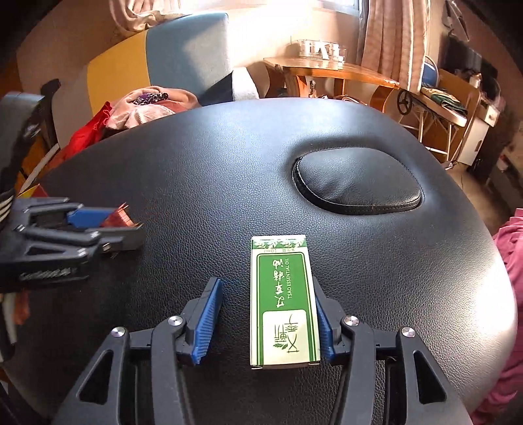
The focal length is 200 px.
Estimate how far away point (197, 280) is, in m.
0.134
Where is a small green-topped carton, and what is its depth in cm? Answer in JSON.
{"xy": [284, 319], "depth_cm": 9.0}
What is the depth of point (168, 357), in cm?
5.2
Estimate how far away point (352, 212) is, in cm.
16.6
